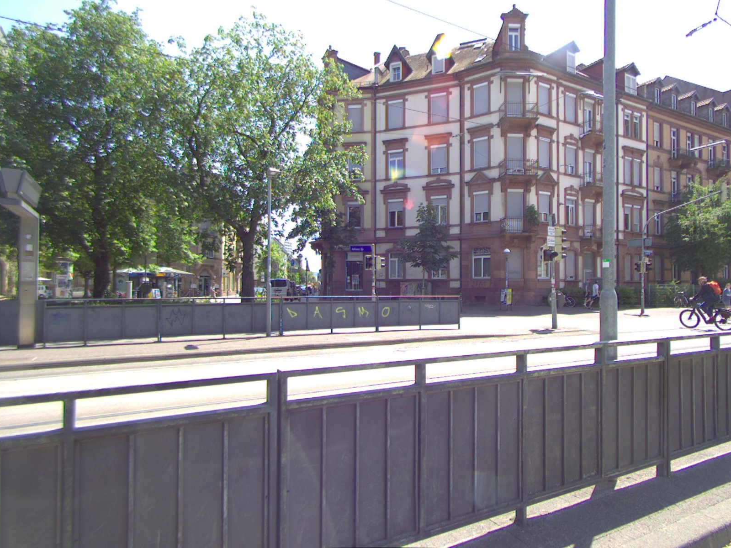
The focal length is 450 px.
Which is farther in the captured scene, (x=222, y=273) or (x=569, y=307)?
(x=222, y=273)

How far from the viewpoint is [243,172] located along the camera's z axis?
69.2 ft

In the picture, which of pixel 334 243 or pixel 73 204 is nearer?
pixel 73 204

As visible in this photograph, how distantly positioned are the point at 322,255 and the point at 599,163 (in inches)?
1319

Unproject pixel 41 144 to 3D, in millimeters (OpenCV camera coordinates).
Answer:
(-12986, -4980, 18710)

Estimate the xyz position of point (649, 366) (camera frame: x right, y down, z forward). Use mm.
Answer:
(5059, 1578, 7767)

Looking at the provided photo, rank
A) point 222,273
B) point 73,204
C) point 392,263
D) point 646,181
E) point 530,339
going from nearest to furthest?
point 530,339, point 73,204, point 392,263, point 646,181, point 222,273

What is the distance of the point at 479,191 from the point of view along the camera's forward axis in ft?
101

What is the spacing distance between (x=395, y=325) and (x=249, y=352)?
5.24m

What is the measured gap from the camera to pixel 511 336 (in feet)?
39.2

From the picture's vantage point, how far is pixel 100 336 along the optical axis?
9996 millimetres

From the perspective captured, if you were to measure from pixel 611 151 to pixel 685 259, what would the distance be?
3717 cm

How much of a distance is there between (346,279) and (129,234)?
82.5ft

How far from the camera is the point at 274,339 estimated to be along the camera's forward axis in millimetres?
10286

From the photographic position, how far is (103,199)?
18.0m

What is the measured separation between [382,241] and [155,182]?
17806 millimetres

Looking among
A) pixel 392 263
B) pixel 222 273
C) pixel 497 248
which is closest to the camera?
pixel 497 248

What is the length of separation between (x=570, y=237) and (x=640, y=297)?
238 inches

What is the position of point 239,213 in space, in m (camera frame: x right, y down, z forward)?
(-5.68, -2.61, 20.72)

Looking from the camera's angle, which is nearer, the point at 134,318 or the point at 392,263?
the point at 134,318

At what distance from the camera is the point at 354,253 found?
34.8 meters

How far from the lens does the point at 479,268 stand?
30.8 meters

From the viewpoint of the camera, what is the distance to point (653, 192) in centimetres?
3689
